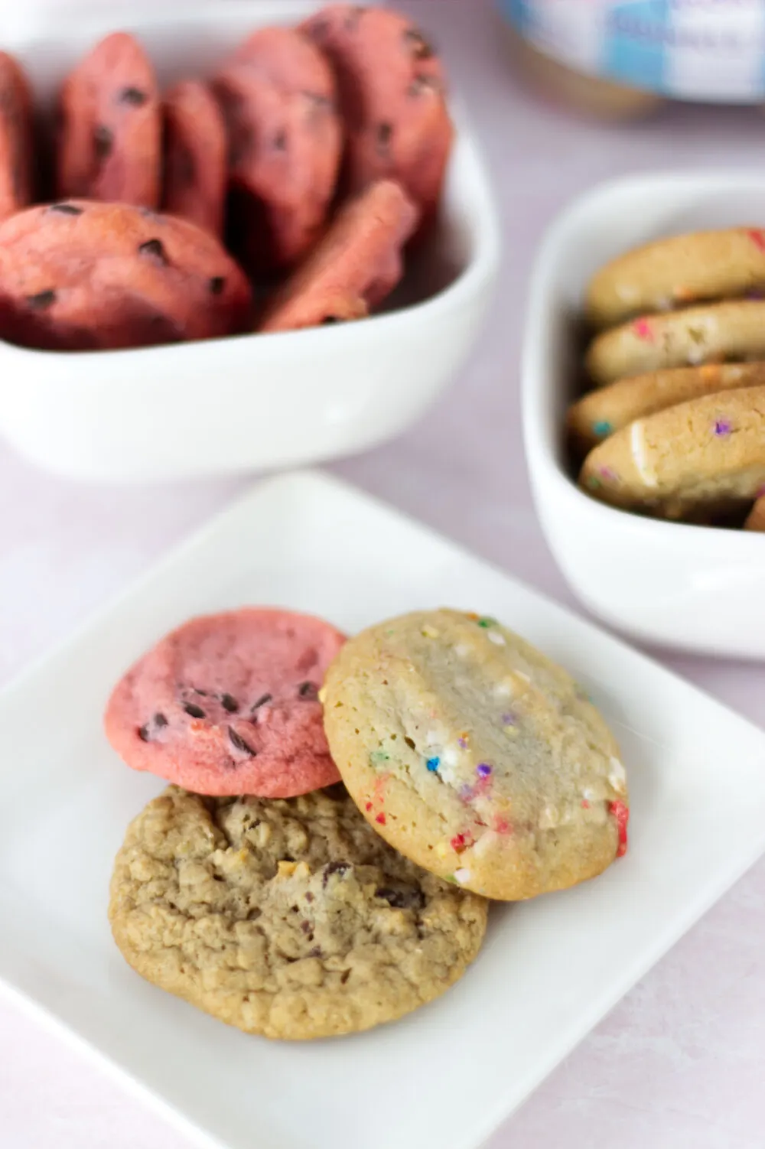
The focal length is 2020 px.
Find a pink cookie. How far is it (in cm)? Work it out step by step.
Location: (231, 704)
Opposite edges: (107, 730), (320, 684)
Apparent span = √((320 − 107)² + (730 − 684)²) = 218 px
True span ≈ 4.4 cm
Distance from the camera = focal length × true span / apparent span = 2020 × 4.4 / 218 = 40.8 cm
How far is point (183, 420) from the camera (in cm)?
43.7
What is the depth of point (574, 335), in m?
0.471
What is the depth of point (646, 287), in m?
0.446
